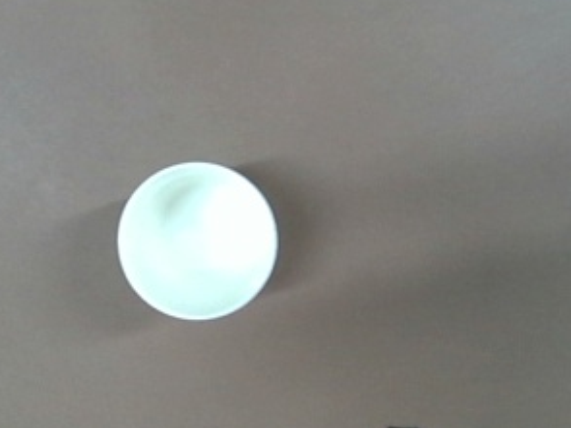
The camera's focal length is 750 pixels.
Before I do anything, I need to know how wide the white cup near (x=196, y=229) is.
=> 3.3 inches.
